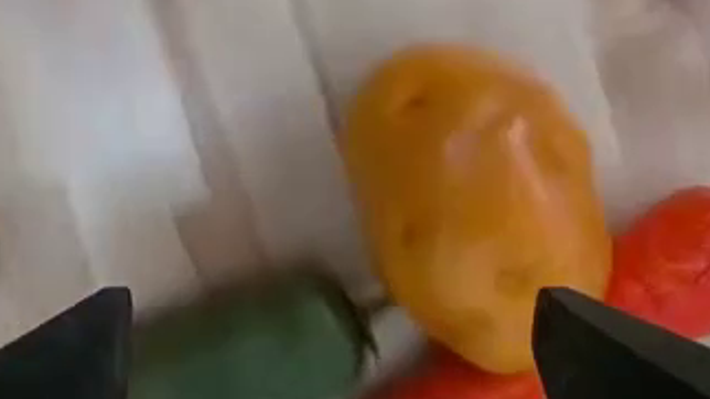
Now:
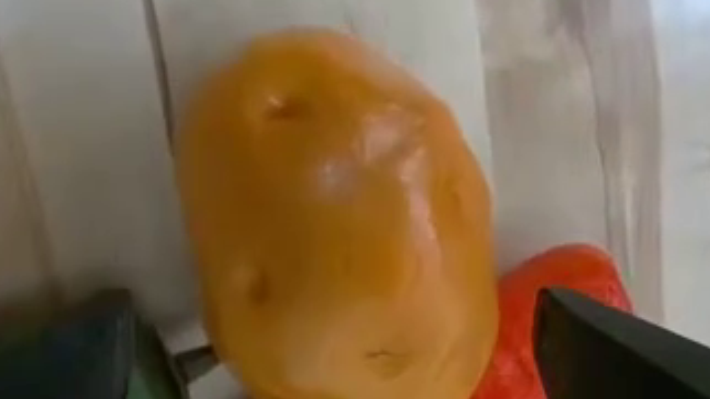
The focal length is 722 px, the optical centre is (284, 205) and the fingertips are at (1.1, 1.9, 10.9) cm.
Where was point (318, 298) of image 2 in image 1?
[453, 239]
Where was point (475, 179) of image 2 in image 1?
[574, 136]
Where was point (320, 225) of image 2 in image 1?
[445, 185]
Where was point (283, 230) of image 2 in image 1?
[421, 191]
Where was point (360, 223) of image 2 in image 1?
[477, 180]
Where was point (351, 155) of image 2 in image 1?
[464, 130]
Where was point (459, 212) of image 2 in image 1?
[559, 161]
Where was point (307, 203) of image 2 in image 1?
[435, 170]
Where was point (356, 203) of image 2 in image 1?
[469, 165]
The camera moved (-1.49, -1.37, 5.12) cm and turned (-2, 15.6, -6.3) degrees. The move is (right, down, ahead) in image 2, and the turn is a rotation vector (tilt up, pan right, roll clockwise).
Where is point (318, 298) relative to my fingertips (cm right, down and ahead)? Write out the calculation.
Match in image 1: (453, 239)
Lens distortion: small
Corrected for the turn = (453, 239) rotated by (2, -15.6, 6.3) degrees = (250, 220)
Shift in y = 220 - 298 = -78 px
Pixels from centre = 220 - 205 = 15 px
Depth = (focal length × move down - pixels from centre × move ahead) / shift = (722 × (-1.37) - 15 × 5.12) / (-78) = (-989.14 - 76.8) / (-78) = -1065.94 / (-78) = 13.7 cm
Right of the camera = (x - centre x) × depth / focal length = (318 - 284) × 13.7 / 722 = 0.6 cm
Down from the camera = (y - centre y) × depth / focal length = (298 - 205) × 13.7 / 722 = 1.8 cm
From the fingertips = (right, down, depth) - fingertips = (0.6, 1.8, 13.7) - (1.1, 1.9, 10.9) = (-0.5, -0.1, 2.8) cm
Would closing now pinch that exact spot? no
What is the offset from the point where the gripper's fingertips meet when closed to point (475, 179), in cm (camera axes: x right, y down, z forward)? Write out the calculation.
Match in image 1: (574, 136)
Lens distortion: small
Corrected for the turn = (574, 136) rotated by (2, -15.6, 6.3) degrees = (371, 136)
Shift in x = 371 - 475 = -104 px
Pixels from centre = 371 - 284 = 87 px
Depth = (focal length × move right - pixels from centre × move ahead) / shift = (722 × (-1.49) - 87 × 5.12) / (-104) = (-1075.78 - 445.44) / (-104) = -1521.22 / (-104) = 14.6 cm
Right of the camera = (x - centre x) × depth / focal length = (475 - 284) × 14.6 / 722 = 3.9 cm
Down from the camera = (y - centre y) × depth / focal length = (179 - 205) × 14.6 / 722 = -0.5 cm
From the fingertips = (right, down, depth) - fingertips = (3.9, -0.5, 14.6) - (1.1, 1.9, 10.9) = (2.8, -2.4, 3.7) cm
Would closing now pinch that exact spot? no
